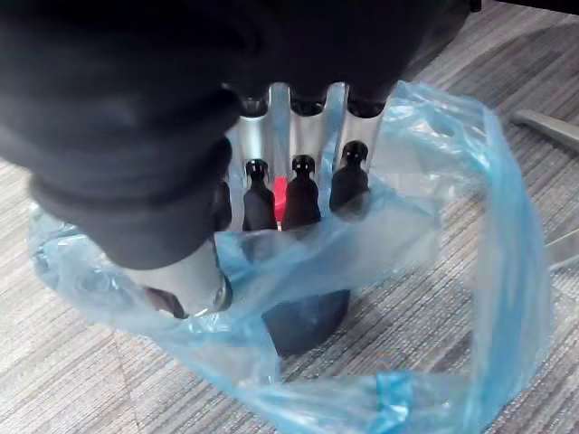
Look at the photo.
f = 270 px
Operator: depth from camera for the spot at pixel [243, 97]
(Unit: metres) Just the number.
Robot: 0.061
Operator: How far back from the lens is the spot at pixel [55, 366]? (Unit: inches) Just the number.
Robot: 16.4
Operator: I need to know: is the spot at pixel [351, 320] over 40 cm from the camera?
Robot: No.
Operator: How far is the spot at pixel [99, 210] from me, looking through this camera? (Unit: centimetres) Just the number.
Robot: 5.7
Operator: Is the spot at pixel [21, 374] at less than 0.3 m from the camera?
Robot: No.
